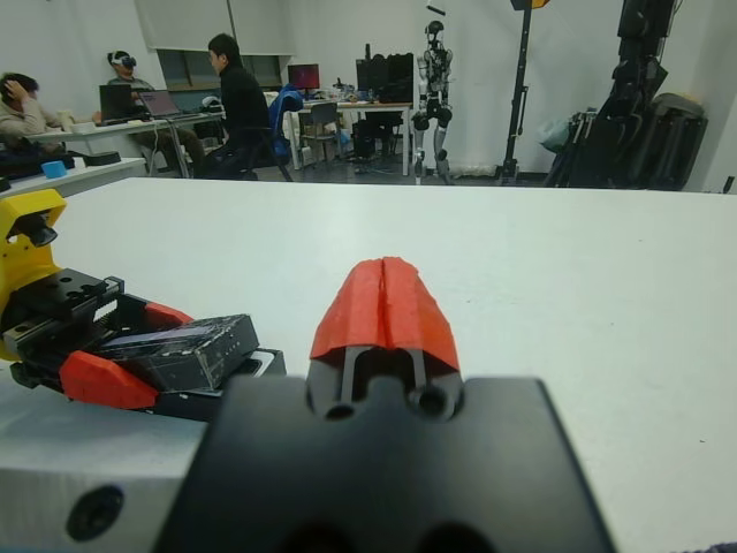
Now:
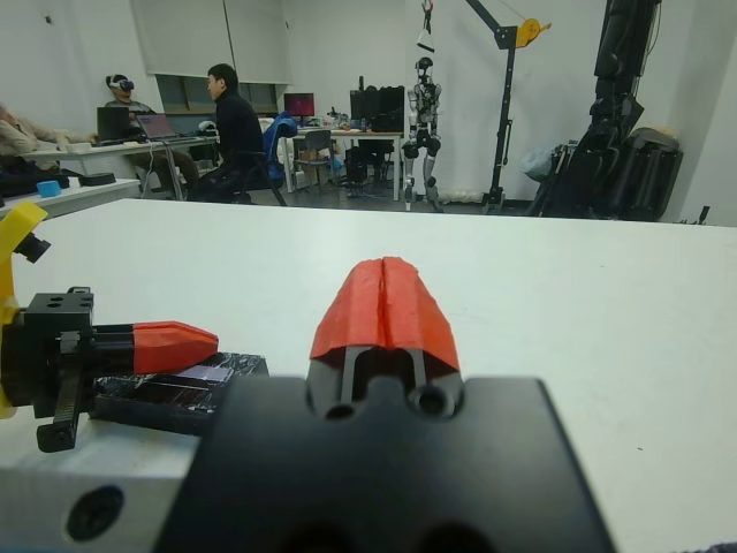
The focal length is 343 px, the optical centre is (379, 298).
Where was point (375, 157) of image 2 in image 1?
[384, 130]
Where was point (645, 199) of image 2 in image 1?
[666, 170]
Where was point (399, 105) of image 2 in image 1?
[408, 73]
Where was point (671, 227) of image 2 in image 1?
[700, 197]
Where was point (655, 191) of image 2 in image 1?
[678, 161]
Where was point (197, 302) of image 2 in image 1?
[205, 284]
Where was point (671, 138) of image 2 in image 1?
[696, 105]
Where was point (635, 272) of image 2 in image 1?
[665, 246]
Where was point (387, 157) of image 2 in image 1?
[395, 130]
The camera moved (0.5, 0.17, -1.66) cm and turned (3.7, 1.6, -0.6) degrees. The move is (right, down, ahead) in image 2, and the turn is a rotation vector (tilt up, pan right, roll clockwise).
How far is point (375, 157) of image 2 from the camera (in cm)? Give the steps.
Match in image 1: (384, 130)
Lens distortion: small
Corrected for the turn = (384, 130) rotated by (-3.7, -1.6, 0.6) degrees = (376, 157)
Disparity in x = 376 − 375 = 1 px, too small to triangulate
Depth by eye ≈ 354.0 cm
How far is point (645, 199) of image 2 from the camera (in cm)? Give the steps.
Match in image 1: (666, 170)
Lens distortion: small
Corrected for the turn = (666, 170) rotated by (-3.7, -1.6, 0.6) degrees = (645, 200)
Disparity in y = 200 − 199 = 1 px, too small to triangulate
Depth by eye ≈ 228.5 cm
